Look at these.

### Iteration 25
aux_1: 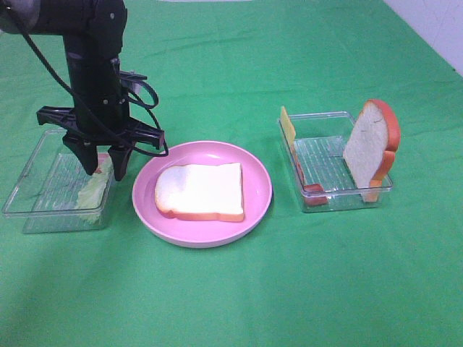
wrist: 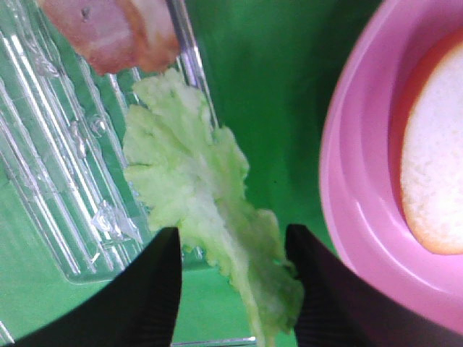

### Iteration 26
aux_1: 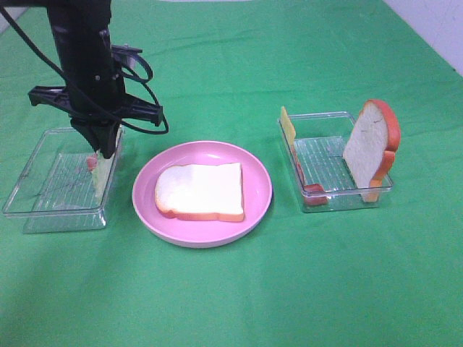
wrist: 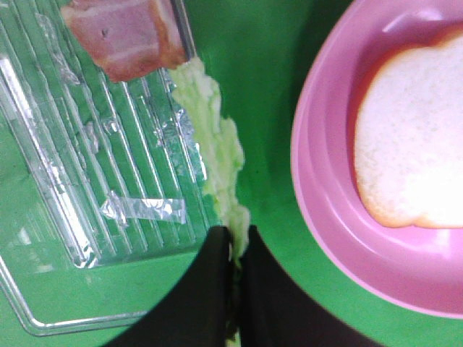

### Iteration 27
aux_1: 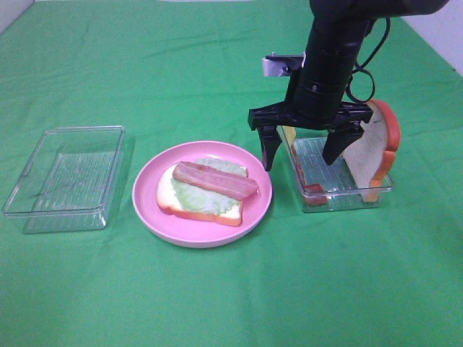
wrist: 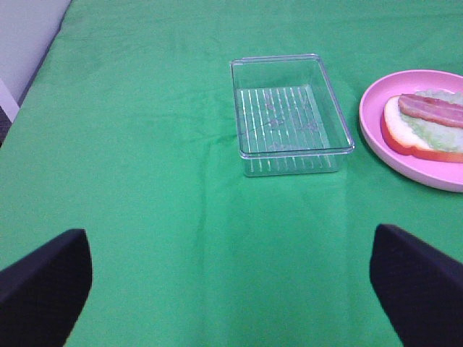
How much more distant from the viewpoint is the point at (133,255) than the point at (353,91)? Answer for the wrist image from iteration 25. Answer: 7.1cm
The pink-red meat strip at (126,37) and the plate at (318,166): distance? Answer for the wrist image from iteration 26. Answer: 12.1cm
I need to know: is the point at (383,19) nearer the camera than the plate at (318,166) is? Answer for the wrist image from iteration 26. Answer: yes
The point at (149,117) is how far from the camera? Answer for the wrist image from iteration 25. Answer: 15.0cm
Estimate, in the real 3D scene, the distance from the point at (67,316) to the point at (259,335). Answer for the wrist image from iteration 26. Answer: 25.5cm
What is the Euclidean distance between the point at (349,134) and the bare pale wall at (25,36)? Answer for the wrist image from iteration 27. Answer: 54.6cm
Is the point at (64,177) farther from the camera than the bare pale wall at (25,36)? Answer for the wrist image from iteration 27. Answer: no
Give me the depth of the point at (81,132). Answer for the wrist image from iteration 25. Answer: 17.6cm
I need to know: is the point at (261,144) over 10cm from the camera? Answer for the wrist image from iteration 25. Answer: yes
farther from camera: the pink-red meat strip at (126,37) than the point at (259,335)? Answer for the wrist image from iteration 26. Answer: yes
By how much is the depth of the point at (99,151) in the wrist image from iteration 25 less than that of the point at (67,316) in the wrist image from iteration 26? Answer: 8.7cm
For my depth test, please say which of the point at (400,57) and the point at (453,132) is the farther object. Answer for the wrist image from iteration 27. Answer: the point at (400,57)
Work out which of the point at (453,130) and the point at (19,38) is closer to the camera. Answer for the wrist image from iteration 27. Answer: the point at (453,130)
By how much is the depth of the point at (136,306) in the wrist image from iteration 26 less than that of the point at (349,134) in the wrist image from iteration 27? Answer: 16.7cm
